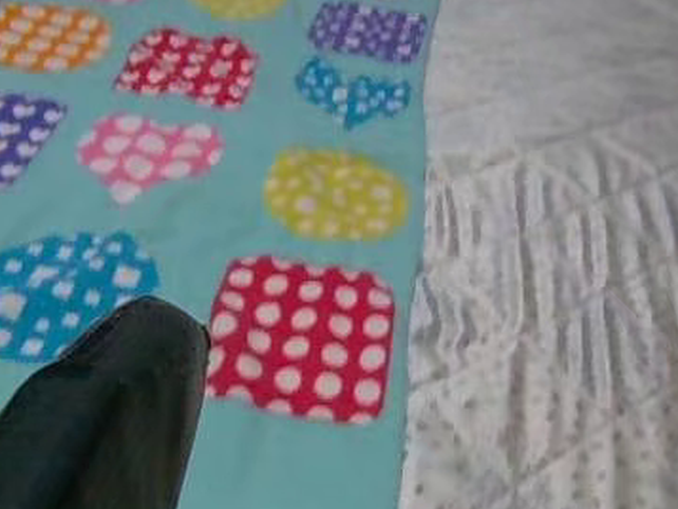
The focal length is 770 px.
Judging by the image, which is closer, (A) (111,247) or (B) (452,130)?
(A) (111,247)

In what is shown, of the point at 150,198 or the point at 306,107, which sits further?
the point at 306,107

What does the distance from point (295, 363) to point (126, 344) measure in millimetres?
472

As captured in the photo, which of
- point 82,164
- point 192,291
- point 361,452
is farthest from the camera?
point 82,164

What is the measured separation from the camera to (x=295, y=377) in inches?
21.25

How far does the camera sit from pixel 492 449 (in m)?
0.513

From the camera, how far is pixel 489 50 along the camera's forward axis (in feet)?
3.110

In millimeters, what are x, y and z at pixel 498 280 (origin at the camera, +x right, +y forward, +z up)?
(134, 639, -22)

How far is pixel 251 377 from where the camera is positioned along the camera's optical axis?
1.754ft

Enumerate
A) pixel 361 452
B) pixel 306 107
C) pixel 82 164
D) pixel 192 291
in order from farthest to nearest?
pixel 306 107
pixel 82 164
pixel 192 291
pixel 361 452

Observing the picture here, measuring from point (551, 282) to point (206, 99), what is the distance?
0.382 metres

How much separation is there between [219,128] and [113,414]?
2.284 feet

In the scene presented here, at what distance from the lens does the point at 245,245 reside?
2.077 feet

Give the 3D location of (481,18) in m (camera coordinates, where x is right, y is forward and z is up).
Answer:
(0.185, 1.009, 0.303)

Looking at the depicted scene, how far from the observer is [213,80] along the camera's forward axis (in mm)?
814

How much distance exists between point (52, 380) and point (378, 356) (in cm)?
49.4

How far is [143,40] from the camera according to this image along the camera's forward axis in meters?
0.853

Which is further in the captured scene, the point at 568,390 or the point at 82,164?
the point at 82,164

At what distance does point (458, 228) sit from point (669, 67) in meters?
0.477

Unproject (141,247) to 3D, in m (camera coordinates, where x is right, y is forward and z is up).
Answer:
(-0.153, 0.618, 0.004)

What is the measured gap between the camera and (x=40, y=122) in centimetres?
72.6

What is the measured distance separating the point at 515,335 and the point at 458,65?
42.3 centimetres

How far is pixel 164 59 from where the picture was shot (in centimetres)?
83.3
